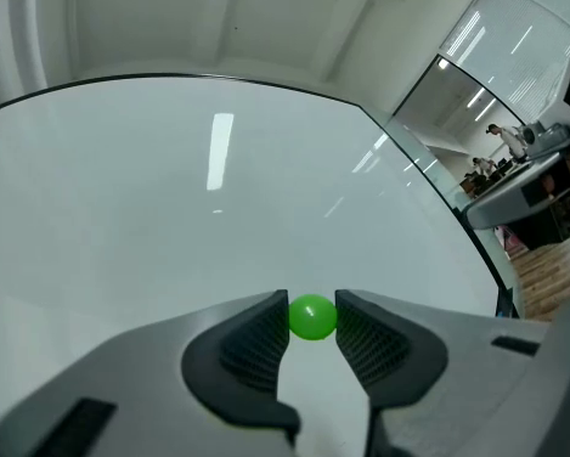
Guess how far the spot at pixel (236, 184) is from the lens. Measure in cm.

24 cm

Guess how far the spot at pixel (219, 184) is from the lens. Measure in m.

0.23 m

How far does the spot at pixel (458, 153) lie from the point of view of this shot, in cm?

238 cm

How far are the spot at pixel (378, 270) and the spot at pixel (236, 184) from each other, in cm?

24 cm

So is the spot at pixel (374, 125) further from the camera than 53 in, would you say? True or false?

false

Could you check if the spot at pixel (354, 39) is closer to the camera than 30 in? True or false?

false

